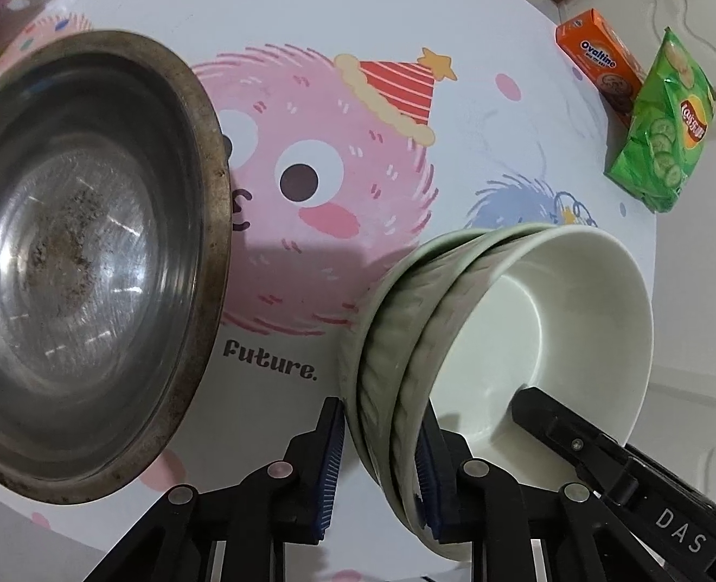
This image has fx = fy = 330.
what depth is the point at 216,124 at
Measure in centimetres.
9.1 cm

Relative to the camera, is the point at 603,304 farther off than the point at 363,133? Reply YES or NO.
NO

Say the depth of the point at 449,44. Measure in centimetres.
18.4 cm

